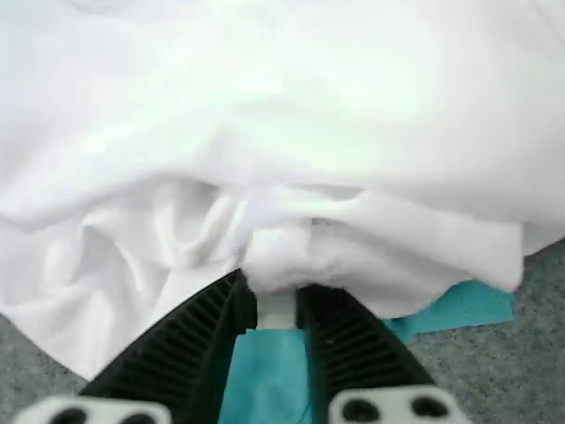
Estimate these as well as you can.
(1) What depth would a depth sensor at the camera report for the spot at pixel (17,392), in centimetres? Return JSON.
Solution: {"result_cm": 20.1}
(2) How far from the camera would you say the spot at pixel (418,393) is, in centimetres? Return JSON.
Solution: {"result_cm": 7.9}
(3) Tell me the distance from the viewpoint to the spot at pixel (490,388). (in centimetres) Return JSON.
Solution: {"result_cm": 20.2}
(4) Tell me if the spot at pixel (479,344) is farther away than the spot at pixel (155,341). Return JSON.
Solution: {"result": true}
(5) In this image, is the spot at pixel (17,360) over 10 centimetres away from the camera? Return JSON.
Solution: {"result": true}
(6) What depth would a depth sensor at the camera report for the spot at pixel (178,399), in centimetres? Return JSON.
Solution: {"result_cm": 8.1}
